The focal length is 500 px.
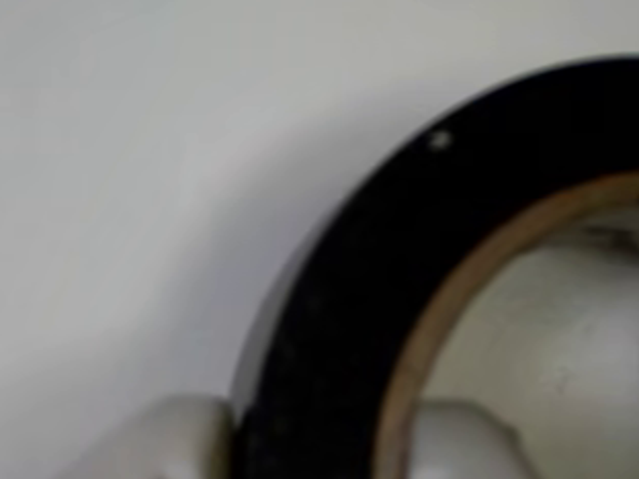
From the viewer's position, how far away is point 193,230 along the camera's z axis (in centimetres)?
14.2

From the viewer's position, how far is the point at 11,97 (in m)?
0.144

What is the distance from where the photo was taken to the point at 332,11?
6.07 inches

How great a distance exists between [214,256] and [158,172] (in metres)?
0.028

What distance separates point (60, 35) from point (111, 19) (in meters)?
0.015

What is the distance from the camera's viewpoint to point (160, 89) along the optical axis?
5.80 inches

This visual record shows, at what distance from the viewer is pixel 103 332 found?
136 millimetres

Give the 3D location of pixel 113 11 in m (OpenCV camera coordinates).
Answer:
(-0.057, -0.063, 0.150)

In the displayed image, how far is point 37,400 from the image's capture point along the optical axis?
132mm

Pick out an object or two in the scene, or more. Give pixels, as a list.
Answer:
- black tape roll [324,318]

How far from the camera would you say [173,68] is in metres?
0.149

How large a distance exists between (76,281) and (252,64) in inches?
3.07

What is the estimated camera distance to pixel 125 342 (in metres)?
0.136

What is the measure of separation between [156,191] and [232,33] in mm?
50

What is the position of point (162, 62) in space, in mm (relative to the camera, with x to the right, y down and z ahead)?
(-44, -49, 149)
